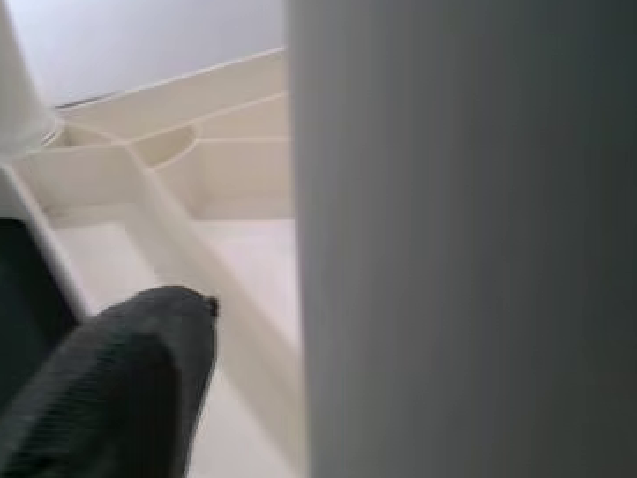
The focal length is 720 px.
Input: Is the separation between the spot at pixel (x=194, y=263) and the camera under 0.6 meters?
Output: yes
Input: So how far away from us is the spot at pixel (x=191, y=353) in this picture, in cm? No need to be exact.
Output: ~9 centimeters
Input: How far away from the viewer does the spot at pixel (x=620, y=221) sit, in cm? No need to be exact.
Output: ~5 centimeters
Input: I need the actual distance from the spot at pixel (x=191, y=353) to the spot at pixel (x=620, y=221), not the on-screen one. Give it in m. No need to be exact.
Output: ~0.06 meters
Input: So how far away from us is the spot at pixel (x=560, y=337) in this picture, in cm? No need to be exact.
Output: ~5 centimeters
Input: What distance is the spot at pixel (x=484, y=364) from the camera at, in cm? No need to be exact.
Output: ~6 centimeters
